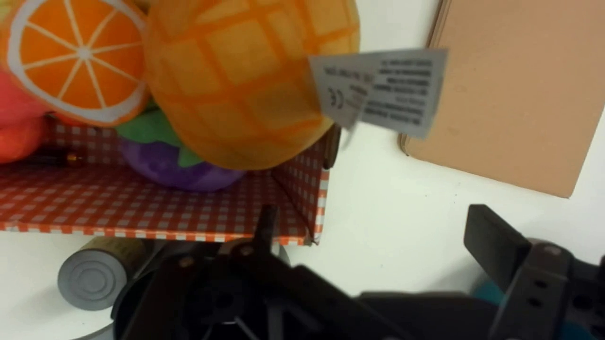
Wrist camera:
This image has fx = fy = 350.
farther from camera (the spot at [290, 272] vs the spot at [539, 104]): the spot at [539, 104]
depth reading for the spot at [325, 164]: 19.0 centimeters
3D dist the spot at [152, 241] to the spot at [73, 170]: 8.0 centimeters
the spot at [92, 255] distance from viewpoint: 22.5 centimeters
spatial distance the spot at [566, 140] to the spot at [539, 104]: 4.5 centimeters
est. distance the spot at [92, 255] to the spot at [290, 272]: 18.7 centimeters
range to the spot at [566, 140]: 31.6 centimeters
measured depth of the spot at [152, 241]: 28.5 centimeters
